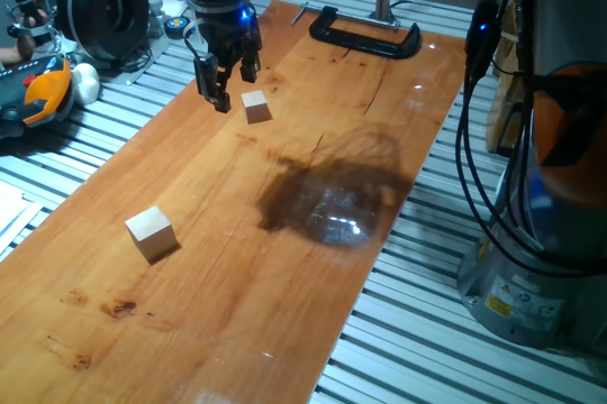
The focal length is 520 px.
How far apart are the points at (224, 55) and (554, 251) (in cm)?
52.5
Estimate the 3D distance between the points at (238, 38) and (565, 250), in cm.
52.2
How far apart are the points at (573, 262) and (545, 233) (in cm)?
4.8
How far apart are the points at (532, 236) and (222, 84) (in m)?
0.483
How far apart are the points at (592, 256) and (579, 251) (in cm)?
1.9
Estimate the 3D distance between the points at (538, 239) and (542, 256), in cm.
2.2
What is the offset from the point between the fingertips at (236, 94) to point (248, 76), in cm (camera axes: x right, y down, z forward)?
1.8, -3.4, 1.9
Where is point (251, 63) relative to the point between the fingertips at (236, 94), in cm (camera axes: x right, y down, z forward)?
2.4, -5.0, -0.4
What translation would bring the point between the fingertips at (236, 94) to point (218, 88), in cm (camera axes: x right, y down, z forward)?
-1.8, 0.4, -7.0
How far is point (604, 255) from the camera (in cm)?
65.5
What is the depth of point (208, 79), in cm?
74.3
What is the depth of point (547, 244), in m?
0.658
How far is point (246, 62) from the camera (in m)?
0.843
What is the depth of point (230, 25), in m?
0.716
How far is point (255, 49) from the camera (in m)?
0.840
